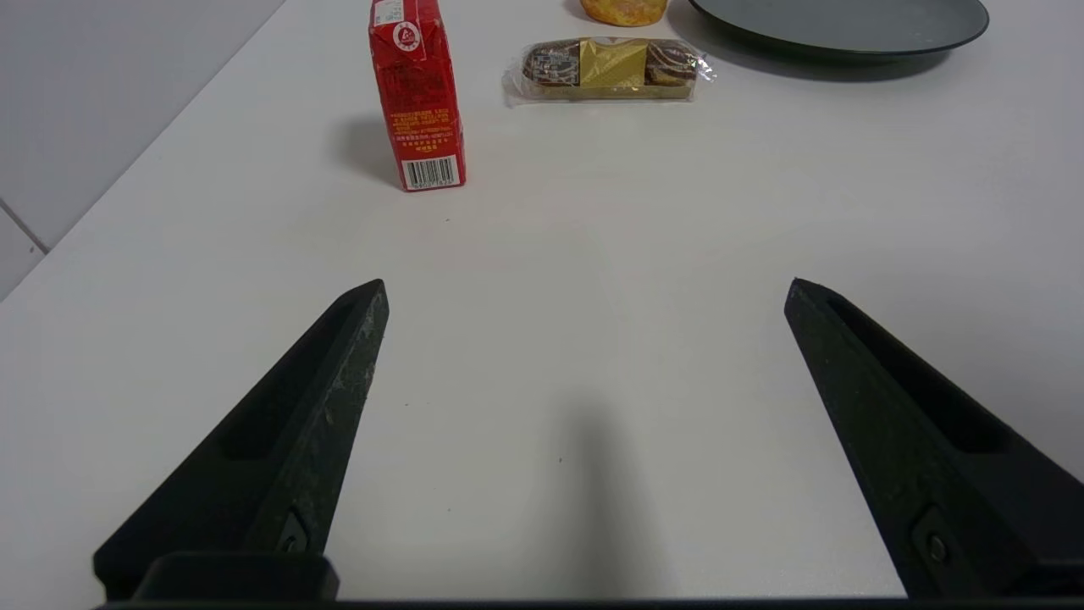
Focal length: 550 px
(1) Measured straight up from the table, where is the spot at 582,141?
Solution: Its height is 0.0cm.
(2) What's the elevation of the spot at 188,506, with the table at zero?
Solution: Its height is 11.6cm.
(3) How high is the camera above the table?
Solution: The camera is at 18.1cm.
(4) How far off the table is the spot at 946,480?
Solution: It's 11.0cm up.
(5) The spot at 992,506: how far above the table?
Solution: It's 11.5cm up.
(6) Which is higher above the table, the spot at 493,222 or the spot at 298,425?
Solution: It's the spot at 298,425.
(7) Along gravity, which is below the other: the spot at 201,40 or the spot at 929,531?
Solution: It's the spot at 201,40.
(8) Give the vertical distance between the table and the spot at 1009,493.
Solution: Its height is 11.4cm.
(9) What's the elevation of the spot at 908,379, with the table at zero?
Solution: It's 10.5cm up.
